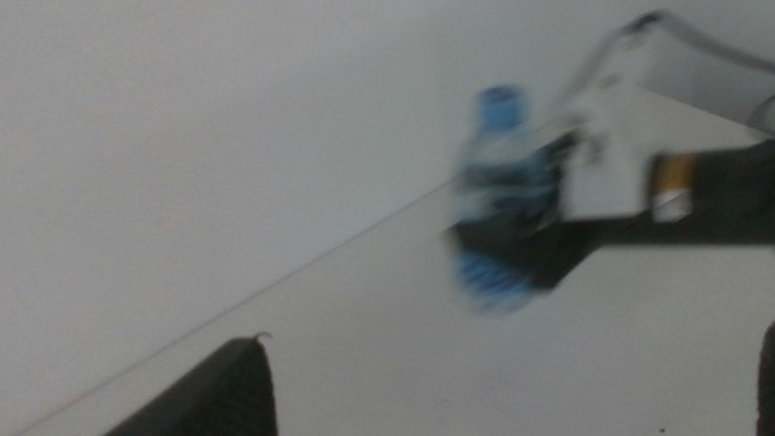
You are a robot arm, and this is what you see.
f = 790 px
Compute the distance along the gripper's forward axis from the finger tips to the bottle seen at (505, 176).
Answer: About 353 mm.
